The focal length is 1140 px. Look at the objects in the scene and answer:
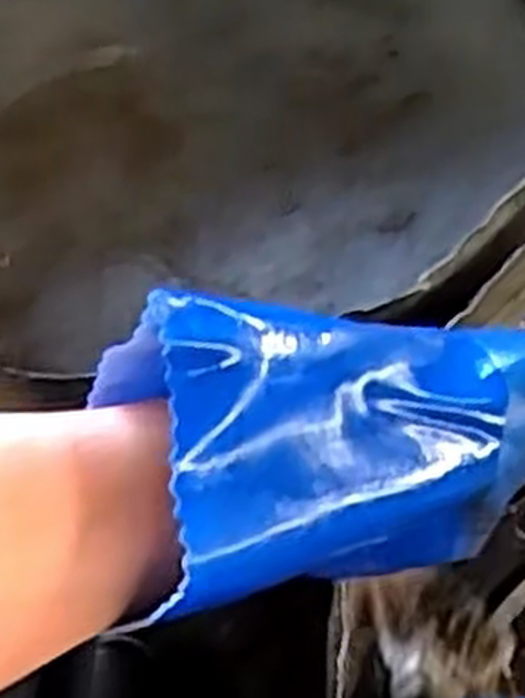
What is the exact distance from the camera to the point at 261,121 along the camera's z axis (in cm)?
84.8

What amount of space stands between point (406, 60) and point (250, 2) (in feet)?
0.450

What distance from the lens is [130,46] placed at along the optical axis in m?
0.887

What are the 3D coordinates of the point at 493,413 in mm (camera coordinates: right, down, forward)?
(76, 21, 373)

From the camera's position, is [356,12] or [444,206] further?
[356,12]

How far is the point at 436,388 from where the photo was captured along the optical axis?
37.5 cm

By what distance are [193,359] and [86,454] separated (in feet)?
0.149

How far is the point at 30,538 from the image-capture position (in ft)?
1.104

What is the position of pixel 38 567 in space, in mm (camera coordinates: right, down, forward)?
(-62, 61, 337)

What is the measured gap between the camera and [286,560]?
0.354 m

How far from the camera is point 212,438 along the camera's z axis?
334 millimetres

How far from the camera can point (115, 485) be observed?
1.146ft

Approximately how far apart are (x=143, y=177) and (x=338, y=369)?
1.594ft

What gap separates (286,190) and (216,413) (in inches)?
18.65

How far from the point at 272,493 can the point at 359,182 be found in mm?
481

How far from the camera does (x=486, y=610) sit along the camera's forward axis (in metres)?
0.434

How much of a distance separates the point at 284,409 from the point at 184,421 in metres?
0.030

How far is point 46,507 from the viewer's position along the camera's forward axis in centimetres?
33.9

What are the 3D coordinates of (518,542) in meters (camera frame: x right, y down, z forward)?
(0.096, 0.072, 0.429)
